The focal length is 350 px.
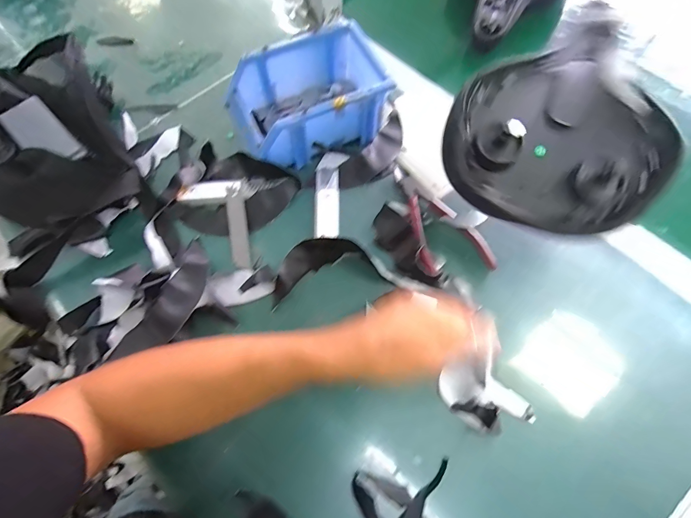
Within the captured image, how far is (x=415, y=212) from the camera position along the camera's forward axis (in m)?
0.397

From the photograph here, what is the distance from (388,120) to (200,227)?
27.3 centimetres

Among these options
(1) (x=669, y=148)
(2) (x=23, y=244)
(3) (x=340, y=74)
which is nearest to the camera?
(1) (x=669, y=148)

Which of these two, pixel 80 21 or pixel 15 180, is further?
pixel 80 21

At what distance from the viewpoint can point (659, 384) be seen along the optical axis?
33.8cm

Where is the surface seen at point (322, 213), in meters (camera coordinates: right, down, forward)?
(-0.026, -0.050, 0.389)

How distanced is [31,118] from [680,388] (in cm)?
78.3

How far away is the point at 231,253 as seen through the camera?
38.2 centimetres

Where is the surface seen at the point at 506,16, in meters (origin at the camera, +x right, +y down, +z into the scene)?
(0.225, -0.339, 0.505)

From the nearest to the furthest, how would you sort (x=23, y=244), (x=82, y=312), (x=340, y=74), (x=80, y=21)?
(x=82, y=312)
(x=23, y=244)
(x=340, y=74)
(x=80, y=21)

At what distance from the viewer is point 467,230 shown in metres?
0.391

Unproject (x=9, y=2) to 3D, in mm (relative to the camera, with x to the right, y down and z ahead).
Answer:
(-585, -445, 604)

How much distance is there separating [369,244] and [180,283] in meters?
0.203

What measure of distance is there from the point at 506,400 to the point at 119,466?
666mm

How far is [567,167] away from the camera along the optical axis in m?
0.322

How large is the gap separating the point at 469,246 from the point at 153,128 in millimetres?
430

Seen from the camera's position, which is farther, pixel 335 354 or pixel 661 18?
pixel 661 18

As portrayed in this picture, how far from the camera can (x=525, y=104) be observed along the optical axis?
0.339 m

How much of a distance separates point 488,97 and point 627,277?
0.801 ft

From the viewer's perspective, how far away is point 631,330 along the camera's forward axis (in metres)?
0.359

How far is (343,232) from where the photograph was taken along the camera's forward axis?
1.259 feet

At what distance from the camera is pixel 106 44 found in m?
0.537

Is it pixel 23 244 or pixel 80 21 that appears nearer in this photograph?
pixel 23 244
